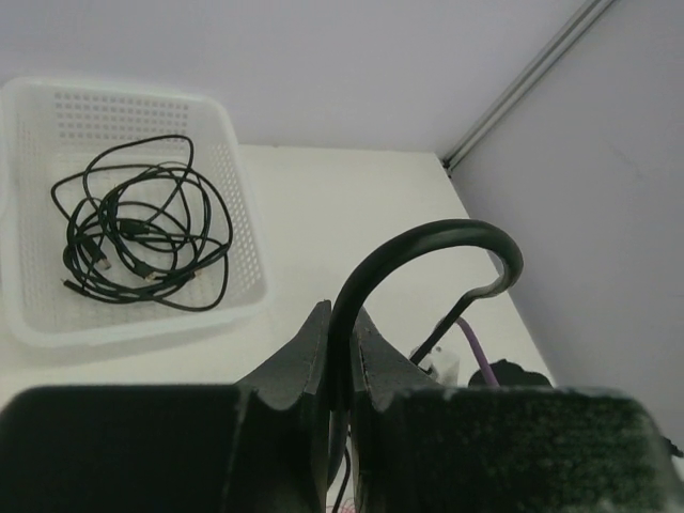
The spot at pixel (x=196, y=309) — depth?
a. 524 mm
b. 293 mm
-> a. 524 mm
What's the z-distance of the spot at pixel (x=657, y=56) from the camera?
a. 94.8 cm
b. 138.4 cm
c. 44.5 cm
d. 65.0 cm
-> d. 65.0 cm
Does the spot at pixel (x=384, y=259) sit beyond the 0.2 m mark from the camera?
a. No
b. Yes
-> a. No
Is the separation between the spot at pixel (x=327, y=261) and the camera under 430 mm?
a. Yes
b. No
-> b. No
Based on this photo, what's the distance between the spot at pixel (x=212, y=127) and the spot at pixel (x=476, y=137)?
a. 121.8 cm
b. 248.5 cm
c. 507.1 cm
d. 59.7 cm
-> d. 59.7 cm
